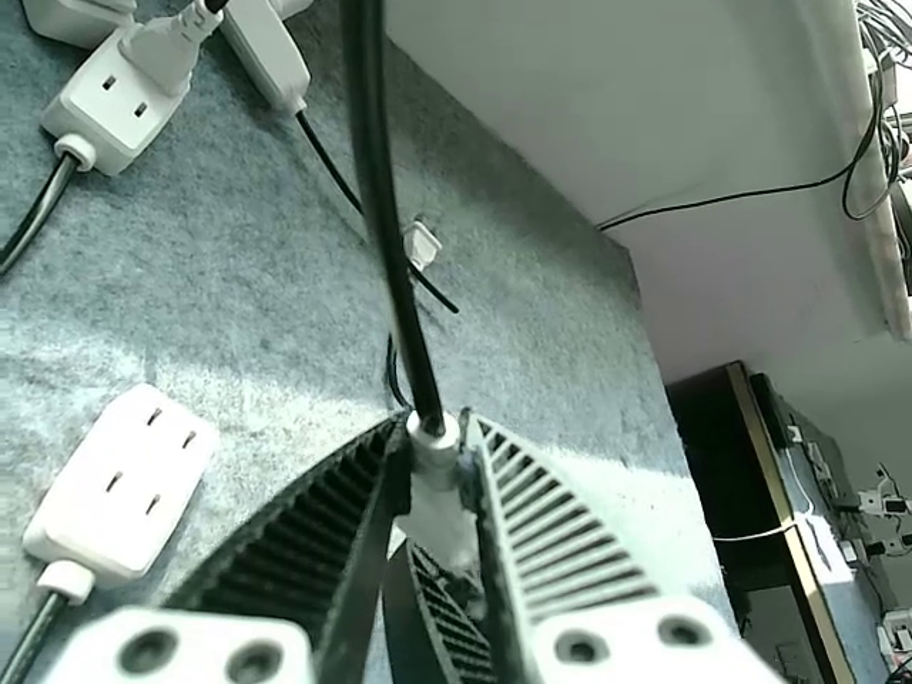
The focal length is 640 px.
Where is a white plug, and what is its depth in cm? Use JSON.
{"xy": [106, 519], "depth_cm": 16.2}
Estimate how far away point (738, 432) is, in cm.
111.7
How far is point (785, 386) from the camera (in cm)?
129.1
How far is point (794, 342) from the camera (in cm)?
108.6
